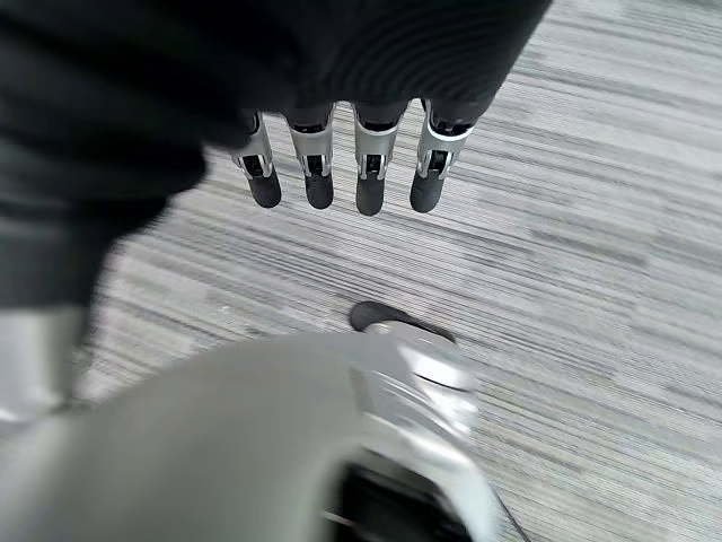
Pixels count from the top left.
Question: Distance of the spot at pixel <281, 273> from the lens (inches)?
Answer: about 24.8 inches

Question: Seen from the camera, which is farther off, the spot at pixel <665, 408> or the spot at pixel <65, 263>?
Answer: the spot at pixel <665, 408>

Question: How far is the spot at pixel <605, 424> from where the picture was taken (inches)?
Answer: about 21.0 inches

Question: Give me the range from the camera to the spot at pixel <605, 377>. Give it in inches.
Answer: about 21.1 inches

Question: What's the camera depth reading for the spot at pixel <683, 487> (inches)?
Answer: about 20.1 inches

Question: please estimate depth for the spot at pixel <709, 341>
Give it in inches.
Answer: about 20.1 inches

